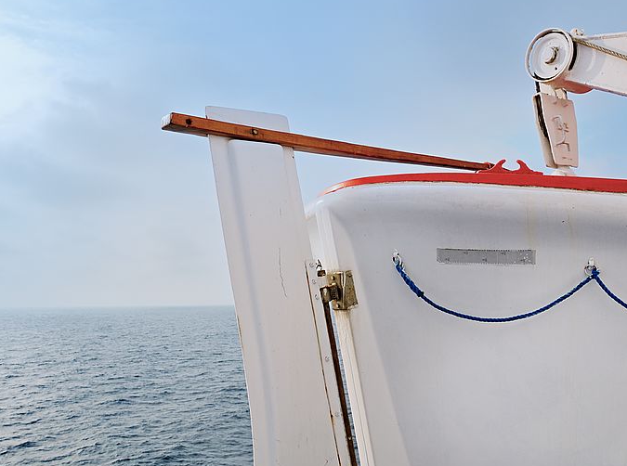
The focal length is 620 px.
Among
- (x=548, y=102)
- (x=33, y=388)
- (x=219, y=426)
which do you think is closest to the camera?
(x=548, y=102)

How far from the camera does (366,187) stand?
100 inches

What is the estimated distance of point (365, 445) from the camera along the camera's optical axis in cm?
257

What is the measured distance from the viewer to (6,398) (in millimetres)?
28582

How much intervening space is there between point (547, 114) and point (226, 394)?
2021 cm

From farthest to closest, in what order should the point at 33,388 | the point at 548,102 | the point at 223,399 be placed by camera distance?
the point at 33,388 → the point at 223,399 → the point at 548,102

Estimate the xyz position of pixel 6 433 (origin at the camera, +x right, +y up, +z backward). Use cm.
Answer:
(-1124, -732, -2230)

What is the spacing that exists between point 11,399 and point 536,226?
30707mm

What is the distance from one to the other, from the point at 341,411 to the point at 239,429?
15.8 metres

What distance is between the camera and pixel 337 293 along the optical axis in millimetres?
2554

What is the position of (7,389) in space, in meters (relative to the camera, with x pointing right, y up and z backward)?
(-15.34, -7.86, -30.67)

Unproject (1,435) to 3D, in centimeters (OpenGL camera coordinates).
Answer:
(-1132, -736, -2211)

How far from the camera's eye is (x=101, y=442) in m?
19.4

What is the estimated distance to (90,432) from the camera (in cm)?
2111

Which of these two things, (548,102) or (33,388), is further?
(33,388)

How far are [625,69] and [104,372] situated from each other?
105 feet

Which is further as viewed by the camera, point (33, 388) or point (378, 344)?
point (33, 388)

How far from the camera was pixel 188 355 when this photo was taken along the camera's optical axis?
34042 millimetres

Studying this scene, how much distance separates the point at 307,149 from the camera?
8.79 feet

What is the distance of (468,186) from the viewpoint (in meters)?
2.56

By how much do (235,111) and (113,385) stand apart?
2764 centimetres

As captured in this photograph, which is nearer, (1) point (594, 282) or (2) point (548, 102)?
(1) point (594, 282)

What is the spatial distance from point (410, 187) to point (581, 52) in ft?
5.21
